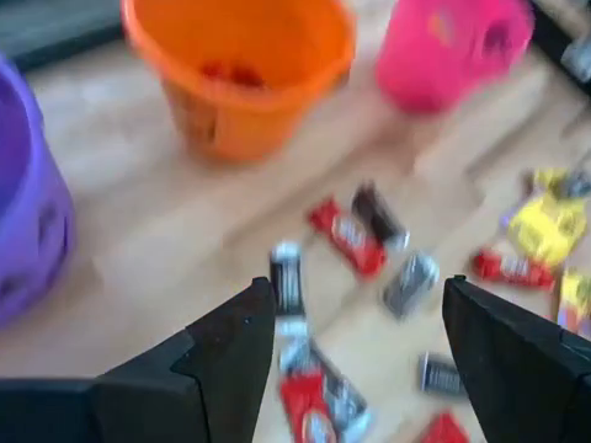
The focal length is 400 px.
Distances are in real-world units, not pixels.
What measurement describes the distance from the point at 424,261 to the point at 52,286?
1.059ft

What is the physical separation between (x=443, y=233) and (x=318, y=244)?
0.458 feet

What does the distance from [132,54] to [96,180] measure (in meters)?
0.146

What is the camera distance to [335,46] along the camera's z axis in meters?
0.322

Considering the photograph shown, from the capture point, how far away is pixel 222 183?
38.2 centimetres

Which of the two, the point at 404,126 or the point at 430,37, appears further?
the point at 404,126

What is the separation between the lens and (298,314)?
0.343 m

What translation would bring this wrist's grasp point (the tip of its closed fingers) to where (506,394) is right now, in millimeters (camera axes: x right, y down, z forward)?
(22, 13, -35)

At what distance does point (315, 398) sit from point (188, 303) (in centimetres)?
12.8

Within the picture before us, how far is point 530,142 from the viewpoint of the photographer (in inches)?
19.39

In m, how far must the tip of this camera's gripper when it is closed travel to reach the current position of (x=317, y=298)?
0.254

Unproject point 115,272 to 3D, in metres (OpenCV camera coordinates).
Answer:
(-0.145, 0.042, 0.333)

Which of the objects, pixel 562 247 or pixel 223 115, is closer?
pixel 223 115

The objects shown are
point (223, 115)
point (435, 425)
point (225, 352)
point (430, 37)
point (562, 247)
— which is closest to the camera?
point (225, 352)

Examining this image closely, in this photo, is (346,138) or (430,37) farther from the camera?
(346,138)

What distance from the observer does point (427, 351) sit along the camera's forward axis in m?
0.358

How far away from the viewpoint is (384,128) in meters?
0.449

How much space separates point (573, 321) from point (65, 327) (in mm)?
468

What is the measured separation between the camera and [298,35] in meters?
0.366

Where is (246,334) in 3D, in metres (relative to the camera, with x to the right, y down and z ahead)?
(-0.009, 0.022, 0.080)

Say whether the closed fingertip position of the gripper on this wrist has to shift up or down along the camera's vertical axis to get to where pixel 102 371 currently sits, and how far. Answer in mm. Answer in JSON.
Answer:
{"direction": "down", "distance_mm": 91}

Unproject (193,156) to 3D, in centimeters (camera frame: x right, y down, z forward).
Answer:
(-9.6, -6.1, 38.7)

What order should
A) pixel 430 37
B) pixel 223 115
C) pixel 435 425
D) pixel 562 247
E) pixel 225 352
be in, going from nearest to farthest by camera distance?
pixel 225 352 → pixel 223 115 → pixel 435 425 → pixel 430 37 → pixel 562 247

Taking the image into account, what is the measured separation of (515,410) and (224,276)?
298 millimetres

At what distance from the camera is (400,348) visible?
354 millimetres

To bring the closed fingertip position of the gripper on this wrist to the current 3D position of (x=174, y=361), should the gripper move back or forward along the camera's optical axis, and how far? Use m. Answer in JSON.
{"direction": "back", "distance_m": 0.044}

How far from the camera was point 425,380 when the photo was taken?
34.0cm
